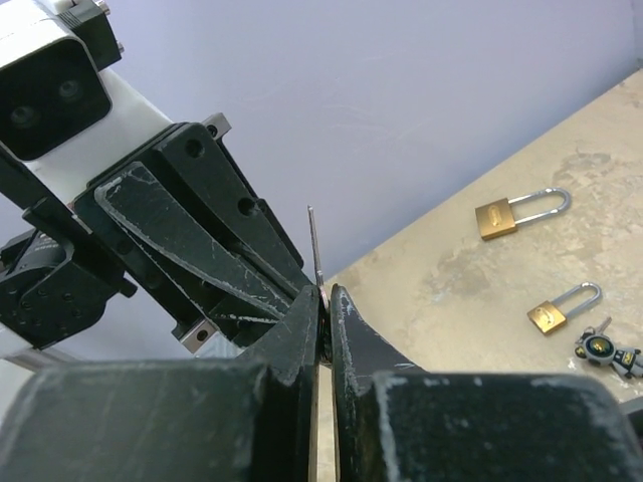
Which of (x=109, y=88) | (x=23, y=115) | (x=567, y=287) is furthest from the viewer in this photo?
(x=567, y=287)

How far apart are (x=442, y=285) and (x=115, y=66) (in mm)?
483

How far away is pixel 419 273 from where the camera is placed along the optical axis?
0.562 m

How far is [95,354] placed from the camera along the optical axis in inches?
27.80

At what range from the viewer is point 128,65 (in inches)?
18.07

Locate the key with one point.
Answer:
(314, 246)

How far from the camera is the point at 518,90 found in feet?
1.905

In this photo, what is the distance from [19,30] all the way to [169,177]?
0.065 meters

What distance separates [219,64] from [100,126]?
1.215ft

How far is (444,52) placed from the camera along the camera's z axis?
0.529 metres

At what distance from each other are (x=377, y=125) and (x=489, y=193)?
0.637ft

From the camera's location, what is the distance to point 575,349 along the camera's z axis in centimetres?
37.0

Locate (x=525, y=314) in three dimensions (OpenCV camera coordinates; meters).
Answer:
(0.219, 0.075, 0.437)

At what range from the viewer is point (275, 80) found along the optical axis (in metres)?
0.506

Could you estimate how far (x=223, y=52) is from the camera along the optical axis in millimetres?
476

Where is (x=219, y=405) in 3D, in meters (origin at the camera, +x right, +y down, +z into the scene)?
(-0.010, 0.014, 0.036)

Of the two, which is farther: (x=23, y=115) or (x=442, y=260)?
(x=442, y=260)

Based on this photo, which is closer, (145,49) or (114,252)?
(114,252)
